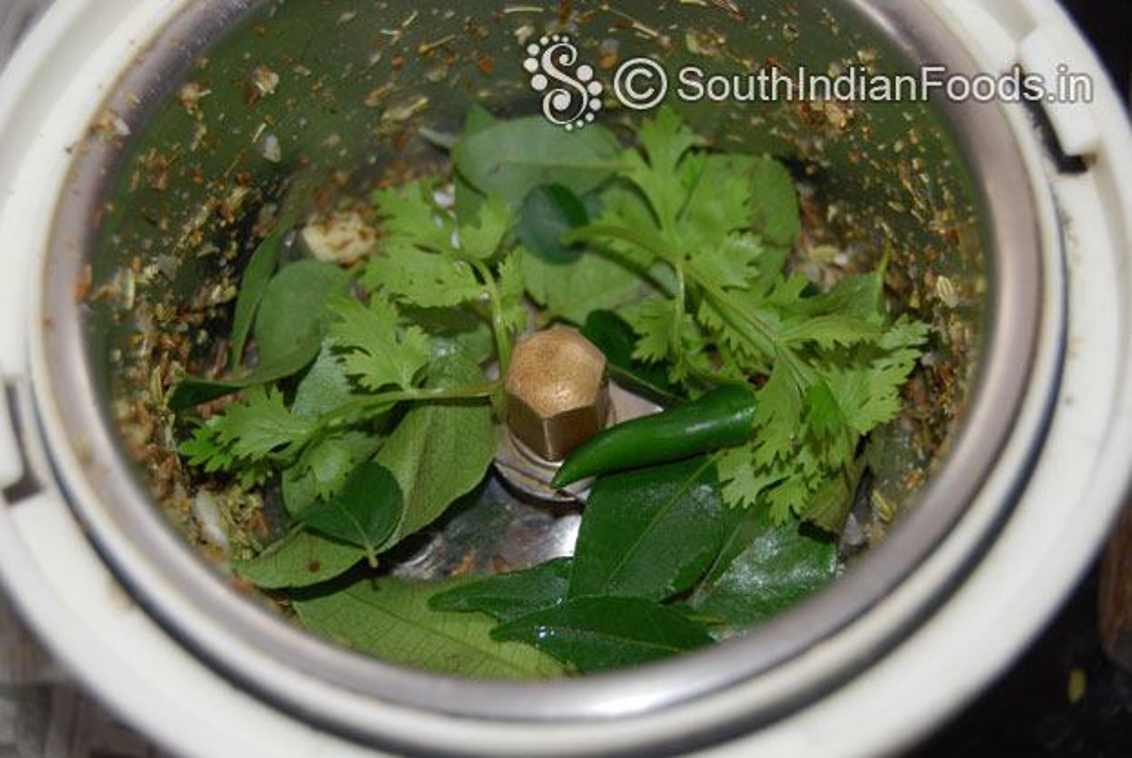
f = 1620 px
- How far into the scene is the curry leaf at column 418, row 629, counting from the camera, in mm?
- 200mm
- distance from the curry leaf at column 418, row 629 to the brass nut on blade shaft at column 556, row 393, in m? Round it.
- 0.03m
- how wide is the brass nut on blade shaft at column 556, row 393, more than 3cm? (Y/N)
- N
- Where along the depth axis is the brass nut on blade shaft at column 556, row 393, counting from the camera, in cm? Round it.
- 21cm
